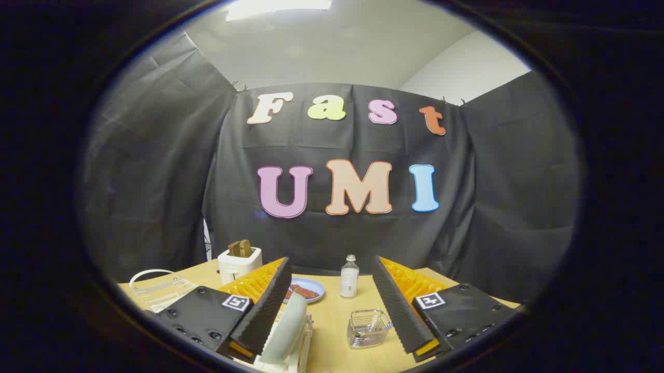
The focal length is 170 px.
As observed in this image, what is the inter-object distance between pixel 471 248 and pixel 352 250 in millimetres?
809

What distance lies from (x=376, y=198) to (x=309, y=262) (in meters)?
0.551

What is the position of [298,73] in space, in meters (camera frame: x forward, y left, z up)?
(1.587, 0.481, 1.758)

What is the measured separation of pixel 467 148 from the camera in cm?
92.9

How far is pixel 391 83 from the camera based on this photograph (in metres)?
1.756

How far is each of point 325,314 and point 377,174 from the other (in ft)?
2.668

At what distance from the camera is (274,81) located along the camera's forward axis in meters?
1.552

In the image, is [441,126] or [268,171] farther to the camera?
[441,126]

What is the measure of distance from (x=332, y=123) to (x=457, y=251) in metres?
1.237

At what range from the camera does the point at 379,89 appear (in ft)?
3.419

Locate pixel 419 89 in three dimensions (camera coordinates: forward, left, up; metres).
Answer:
(1.535, -1.051, 1.499)

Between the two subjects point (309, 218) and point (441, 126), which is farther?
point (441, 126)

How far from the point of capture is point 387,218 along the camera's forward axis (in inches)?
35.48

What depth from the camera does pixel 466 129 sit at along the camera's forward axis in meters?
0.954

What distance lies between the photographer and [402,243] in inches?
34.43

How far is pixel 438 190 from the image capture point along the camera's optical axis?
0.932 meters

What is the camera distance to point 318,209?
0.894m

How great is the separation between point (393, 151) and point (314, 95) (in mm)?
702

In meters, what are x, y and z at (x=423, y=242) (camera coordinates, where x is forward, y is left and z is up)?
(0.861, -0.508, -0.328)

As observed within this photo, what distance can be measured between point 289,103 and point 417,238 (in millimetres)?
1265
